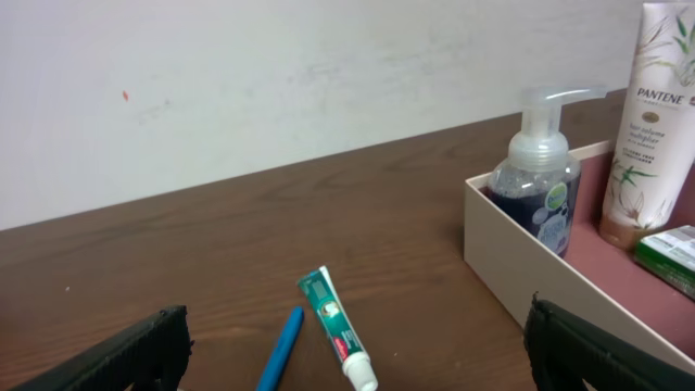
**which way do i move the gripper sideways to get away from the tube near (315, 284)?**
right

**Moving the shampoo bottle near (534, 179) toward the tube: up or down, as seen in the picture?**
down

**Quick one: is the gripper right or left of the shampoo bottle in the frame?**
left

